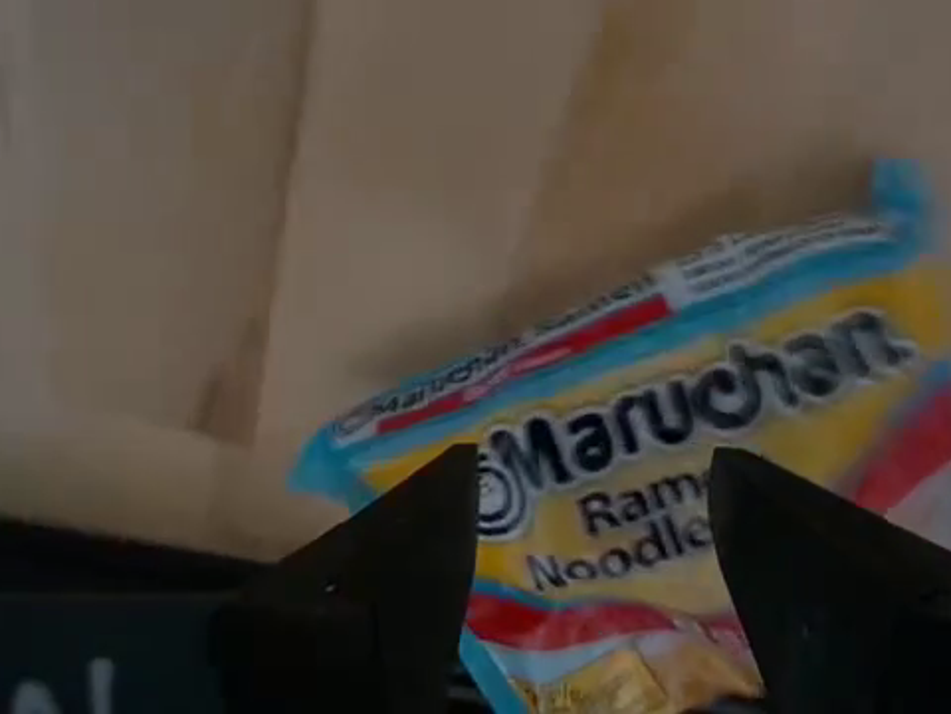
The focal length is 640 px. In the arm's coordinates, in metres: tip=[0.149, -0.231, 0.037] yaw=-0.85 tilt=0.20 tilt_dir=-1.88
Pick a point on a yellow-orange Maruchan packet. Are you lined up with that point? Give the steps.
Yellow-orange Maruchan packet: pixel (700, 397)
Where the gripper would land: (578, 387)
Gap right in the picture ~ 0.025 m
Gap up in the picture ~ -0.002 m
Picture right, in the arm's axes = (cos(yaw), sin(yaw)) = (cos(-0.85), sin(-0.85)) = (0.660, -0.751)
Picture up, in the arm's axes = (-sin(yaw), cos(yaw)) = (0.751, 0.660)
Move = gap right * picture right + gap up * picture up = 0.025 * (0.660, -0.751) + (-0.002) * (0.751, 0.660) = (0.015, -0.020) m
New position = tip + move = (0.149, -0.231) + (0.015, -0.020) = (0.164, -0.251) m
Length of the move = sqrt(0.015**2 + (-0.020)**2) = 0.025 m
Lined up (within 0.02 m)? 0.025 >= 0.02, so no
